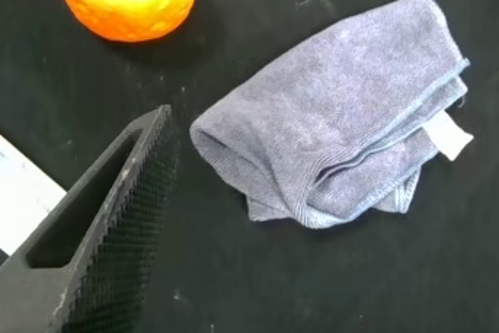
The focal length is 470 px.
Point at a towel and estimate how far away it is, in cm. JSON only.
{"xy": [336, 119], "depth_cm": 27.8}
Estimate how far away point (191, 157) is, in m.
0.260
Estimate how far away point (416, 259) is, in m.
0.293
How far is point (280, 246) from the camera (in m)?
0.263
